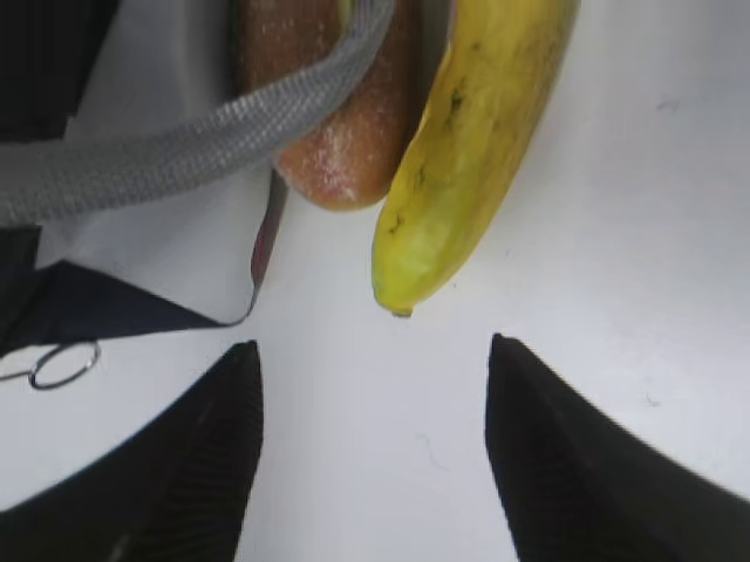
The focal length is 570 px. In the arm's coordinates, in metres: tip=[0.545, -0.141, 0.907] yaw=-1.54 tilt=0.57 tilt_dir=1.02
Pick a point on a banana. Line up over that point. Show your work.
Banana: at (469, 153)
Spot straight below the gripper: (507, 291)
Gap right in the picture ≈ -0.004 m
Gap up in the picture ≈ 0.051 m
Picture right, in the arm's axes = (cos(yaw), sin(yaw)) = (cos(-1.54), sin(-1.54)) = (0.031, -1.000)
Picture up, in the arm's axes = (-sin(yaw), cos(yaw)) = (1.000, 0.031)
Move = gap right · picture right + gap up · picture up = -0.004 · (0.031, -1.000) + 0.051 · (1.000, 0.031) = (0.051, 0.006) m
New position = tip + move = (0.545, -0.141) + (0.051, 0.006) = (0.596, -0.135) m
Length of the move = √(0.051² + 0.006²) = 0.051 m
Lined up before the move (within 0.02 m)? 0.051 ≥ 0.02, so no
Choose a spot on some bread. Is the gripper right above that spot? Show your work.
Bread: at (334, 130)
Spot straight below the gripper: (507, 291)
Gap right in the picture ≈ -0.049 m
Gap up in the picture ≈ 0.060 m
Picture right, in the arm's axes = (cos(yaw), sin(yaw)) = (cos(-1.54), sin(-1.54)) = (0.031, -1.000)
Picture up, in the arm's axes = (-sin(yaw), cos(yaw)) = (1.000, 0.031)
Move = gap right · picture right + gap up · picture up = -0.049 · (0.031, -1.000) + 0.060 · (1.000, 0.031) = (0.058, 0.051) m
New position = tip + move = (0.545, -0.141) + (0.058, 0.051) = (0.603, -0.090) m
Length of the move = √(0.058² + 0.051²) = 0.077 m
Lined up (within 0.02 m)? 0.077 ≥ 0.02, so no
